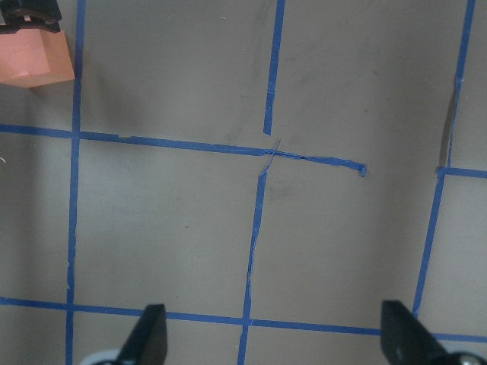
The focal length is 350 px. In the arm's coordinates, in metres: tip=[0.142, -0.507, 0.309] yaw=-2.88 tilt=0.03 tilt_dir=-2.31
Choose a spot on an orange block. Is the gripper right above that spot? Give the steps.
Orange block: pixel (34, 55)
Spot straight below the gripper: (250, 206)
Gap right in the image ≈ -0.232 m
Gap up in the image ≈ 0.181 m
Image right, in the arm's axes = (cos(yaw), sin(yaw)) = (cos(-2.88), sin(-2.88)) = (-0.966, -0.259)
Image up, in the arm's axes = (-sin(yaw), cos(yaw)) = (0.259, -0.966)
Move = gap right × image right + gap up × image up = -0.232 × (-0.966, -0.259) + 0.181 × (0.259, -0.966) = (0.271, -0.115) m
Goal = tip + move = (0.142, -0.507) + (0.271, -0.115) = (0.413, -0.622) m
Length of the move = √(0.271² + (-0.115)²) = 0.294 m
Lined up (within 0.02 m)? 0.294 ≥ 0.02, so no
